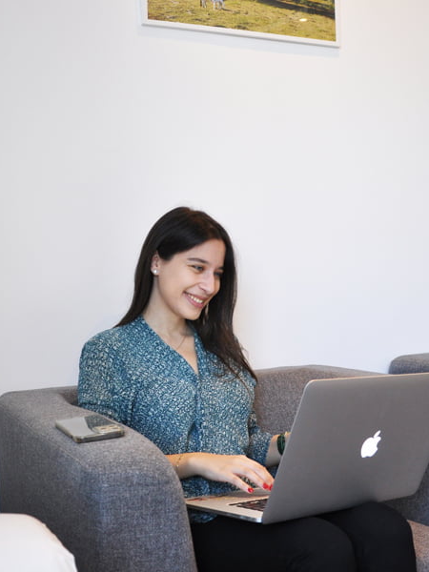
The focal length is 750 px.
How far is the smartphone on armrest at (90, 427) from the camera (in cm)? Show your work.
Edge pixels: (61, 432), (119, 424)
Actual span ≈ 11.6 cm
Span in the image = √((119 − 61)² + (432 − 424)²) = 59 px
Distance = focal length × actual span / span in the image = 750 × 11.6 / 59 = 147.5 cm
